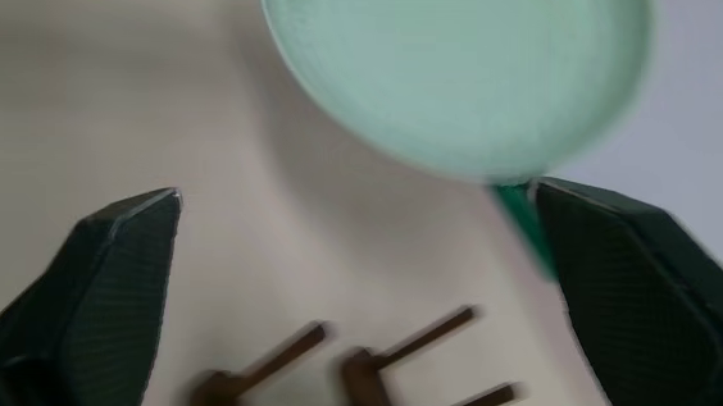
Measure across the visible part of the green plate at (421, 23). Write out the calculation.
Physical size ≈ 20.7 cm
Endpoints: (268, 23), (650, 23)
Apparent size = 650 − 268 = 382 px
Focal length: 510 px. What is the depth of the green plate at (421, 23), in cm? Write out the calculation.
Depth = focal length × physical size / apparent size = 510 × 20.7 / 382 = 27.6 cm
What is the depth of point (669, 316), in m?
0.06
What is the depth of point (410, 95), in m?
0.26
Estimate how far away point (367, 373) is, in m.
0.27
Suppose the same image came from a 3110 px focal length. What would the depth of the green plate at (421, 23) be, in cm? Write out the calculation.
Depth = focal length × physical size / apparent size = 3110 × 20.7 / 382 = 168.5 cm
